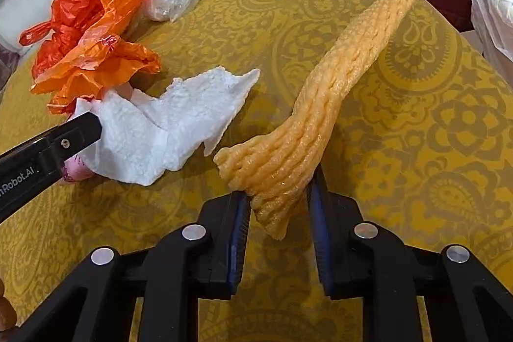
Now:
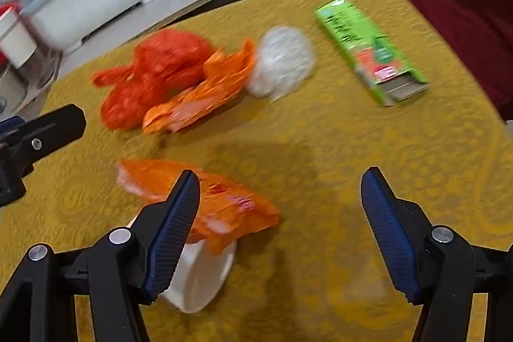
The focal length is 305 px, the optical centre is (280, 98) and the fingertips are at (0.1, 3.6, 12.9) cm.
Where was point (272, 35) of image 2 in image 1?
out of view
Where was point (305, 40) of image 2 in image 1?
out of view
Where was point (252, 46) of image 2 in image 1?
out of view
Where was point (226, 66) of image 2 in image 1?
out of view
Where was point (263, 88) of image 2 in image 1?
[160, 10]
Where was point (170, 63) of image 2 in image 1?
[81, 8]
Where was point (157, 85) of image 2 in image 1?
[74, 34]
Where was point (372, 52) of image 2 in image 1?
out of view
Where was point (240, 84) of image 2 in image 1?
[132, 5]
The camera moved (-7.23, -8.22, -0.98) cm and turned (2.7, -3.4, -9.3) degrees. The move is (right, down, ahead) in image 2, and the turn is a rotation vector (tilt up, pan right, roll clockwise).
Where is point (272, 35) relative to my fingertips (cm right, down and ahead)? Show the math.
Same point in image 1: out of view, so can't triangulate
Depth ≈ 30.2 cm
Right of the camera ≈ -0.8 cm
Down from the camera ≈ -6.4 cm
Offset = (right, down, depth) - fingertips = (-0.8, -6.4, 30.2) - (0.1, 3.6, 12.9) = (-0.9, -10.0, 17.3) cm
Between the fingers? no
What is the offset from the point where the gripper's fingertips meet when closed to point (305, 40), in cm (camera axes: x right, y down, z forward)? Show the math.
Same point in image 1: out of view, so can't triangulate
Depth ≈ 30.8 cm
Right of the camera ≈ 2.6 cm
Down from the camera ≈ -6.0 cm
Offset = (right, down, depth) - fingertips = (2.6, -6.0, 30.8) - (0.1, 3.6, 12.9) = (2.5, -9.6, 17.9) cm
Between the fingers? no
